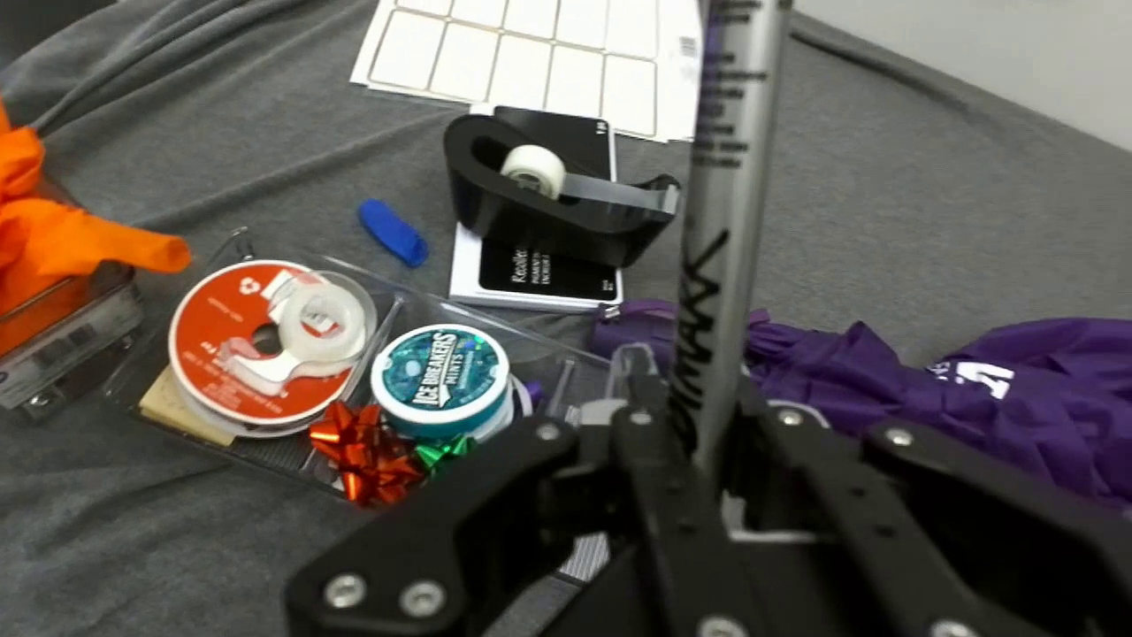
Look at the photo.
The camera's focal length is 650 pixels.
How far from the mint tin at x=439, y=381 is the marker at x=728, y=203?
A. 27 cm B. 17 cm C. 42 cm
A
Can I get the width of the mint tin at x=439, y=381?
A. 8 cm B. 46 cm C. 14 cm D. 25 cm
A
